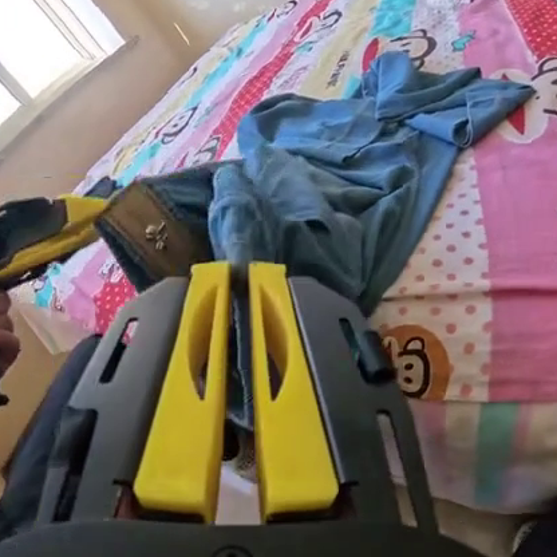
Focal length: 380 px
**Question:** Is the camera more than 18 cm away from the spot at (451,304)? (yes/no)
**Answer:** Yes.

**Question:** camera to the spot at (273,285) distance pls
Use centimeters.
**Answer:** Maybe 10.9 cm.

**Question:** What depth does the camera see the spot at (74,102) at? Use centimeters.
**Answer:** I'd say 138.5 cm.

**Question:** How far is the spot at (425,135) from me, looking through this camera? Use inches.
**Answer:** Its depth is about 15.8 in.

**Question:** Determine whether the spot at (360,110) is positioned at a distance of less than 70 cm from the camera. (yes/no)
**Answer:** Yes.

